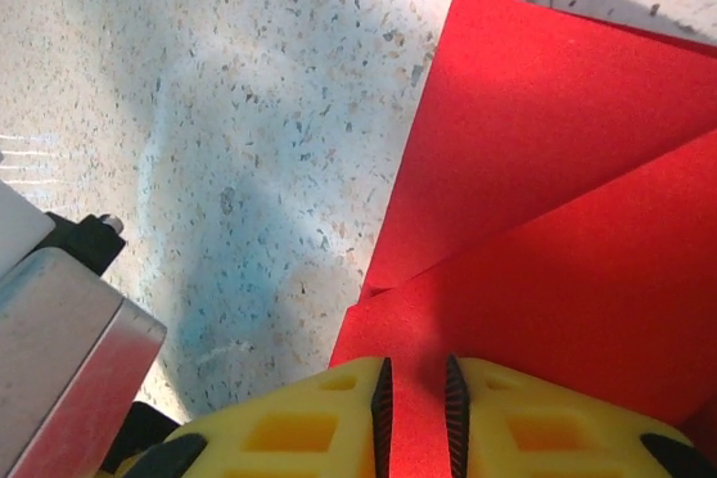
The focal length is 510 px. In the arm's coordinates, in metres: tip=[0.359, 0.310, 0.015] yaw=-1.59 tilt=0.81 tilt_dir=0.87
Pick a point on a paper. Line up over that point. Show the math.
Paper: at (578, 243)
Going straight down, the gripper lands at: (432, 377)
Gap right in the image ≈ 0.029 m
Gap up in the image ≈ 0.027 m
Image right, in the arm's axes = (cos(yaw), sin(yaw)) = (cos(-1.59), sin(-1.59)) = (-0.019, -1.000)
Image up, in the arm's axes = (-sin(yaw), cos(yaw)) = (1.000, -0.019)
Move = gap right × image right + gap up × image up = 0.029 × (-0.019, -1.000) + 0.027 × (1.000, -0.019) = (0.026, -0.030) m
Goal = tip + move = (0.359, 0.310) + (0.026, -0.030) = (0.385, 0.280) m
Distance to move = √(0.026² + (-0.030)²) = 0.040 m
Lined up already (within 0.02 m)? 0.040 ≥ 0.02, so no
